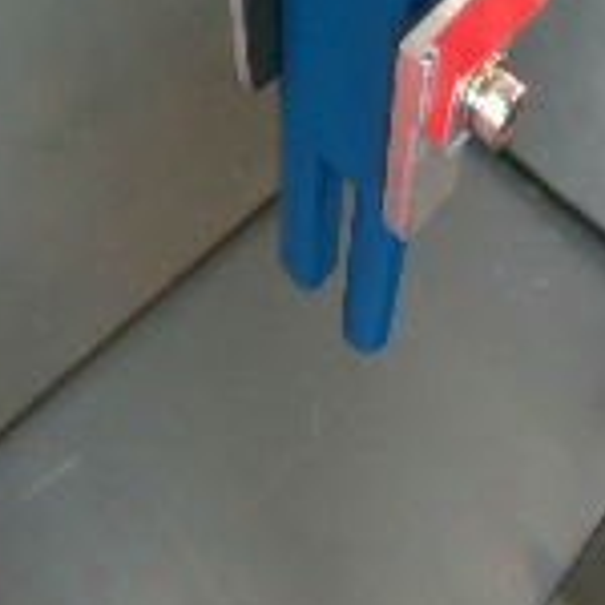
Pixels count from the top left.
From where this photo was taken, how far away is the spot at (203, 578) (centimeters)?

27.4cm.

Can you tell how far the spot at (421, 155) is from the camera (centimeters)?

11.5cm.

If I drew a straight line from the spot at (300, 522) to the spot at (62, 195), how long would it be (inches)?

6.3in.

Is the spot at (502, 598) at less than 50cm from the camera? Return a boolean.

True

